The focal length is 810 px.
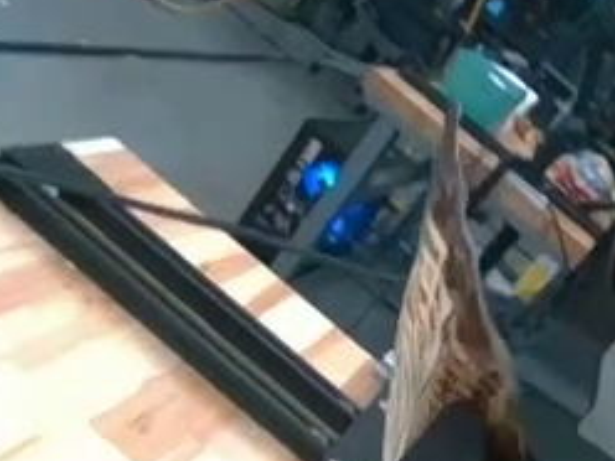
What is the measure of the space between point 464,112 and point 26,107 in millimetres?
1479

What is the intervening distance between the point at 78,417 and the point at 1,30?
2935 millimetres

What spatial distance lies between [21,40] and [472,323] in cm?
329.3

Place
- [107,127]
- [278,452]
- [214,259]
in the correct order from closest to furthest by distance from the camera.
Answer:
[278,452] → [214,259] → [107,127]

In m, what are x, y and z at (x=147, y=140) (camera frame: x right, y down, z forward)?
(-0.562, -0.320, 3.061)

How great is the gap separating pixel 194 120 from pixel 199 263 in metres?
2.872

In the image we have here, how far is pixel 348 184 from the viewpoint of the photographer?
197.8cm

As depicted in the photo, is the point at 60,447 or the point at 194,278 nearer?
the point at 60,447

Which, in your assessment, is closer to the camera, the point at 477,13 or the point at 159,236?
the point at 159,236

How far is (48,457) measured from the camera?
1.442 ft

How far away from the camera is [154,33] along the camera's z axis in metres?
4.090

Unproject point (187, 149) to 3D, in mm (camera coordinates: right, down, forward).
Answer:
(-442, -300, 3198)

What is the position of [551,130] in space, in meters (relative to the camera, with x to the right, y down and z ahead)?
(0.624, -0.256, 2.008)

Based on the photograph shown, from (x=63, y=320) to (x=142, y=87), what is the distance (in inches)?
119.71

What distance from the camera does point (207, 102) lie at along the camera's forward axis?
3.721 metres

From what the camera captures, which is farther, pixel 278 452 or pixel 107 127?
pixel 107 127

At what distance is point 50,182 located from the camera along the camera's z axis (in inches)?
24.77

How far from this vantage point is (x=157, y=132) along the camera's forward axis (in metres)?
3.180

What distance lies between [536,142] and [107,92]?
182.6cm

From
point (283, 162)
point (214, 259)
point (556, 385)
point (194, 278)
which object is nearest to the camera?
point (556, 385)

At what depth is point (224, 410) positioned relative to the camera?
0.552 meters

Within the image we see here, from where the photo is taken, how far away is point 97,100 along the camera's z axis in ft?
10.201

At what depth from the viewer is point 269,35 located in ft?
16.877
